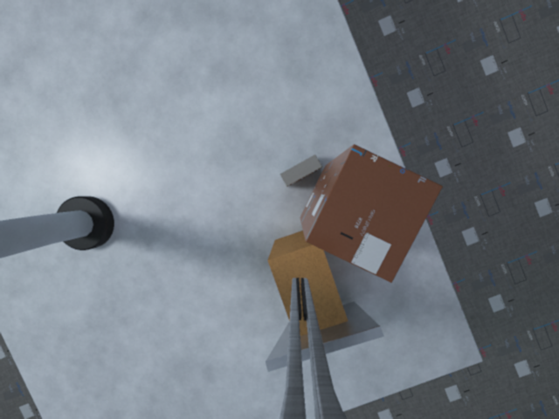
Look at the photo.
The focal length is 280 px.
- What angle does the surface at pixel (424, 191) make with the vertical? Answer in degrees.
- 90 degrees
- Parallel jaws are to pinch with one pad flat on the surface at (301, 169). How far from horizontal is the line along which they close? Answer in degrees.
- 90 degrees
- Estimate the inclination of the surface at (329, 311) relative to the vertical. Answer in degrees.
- 90 degrees
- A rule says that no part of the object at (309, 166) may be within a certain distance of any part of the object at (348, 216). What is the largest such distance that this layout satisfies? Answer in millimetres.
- 6 mm
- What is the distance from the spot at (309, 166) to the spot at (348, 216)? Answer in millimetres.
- 184 mm
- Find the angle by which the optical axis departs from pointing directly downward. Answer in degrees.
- 5 degrees
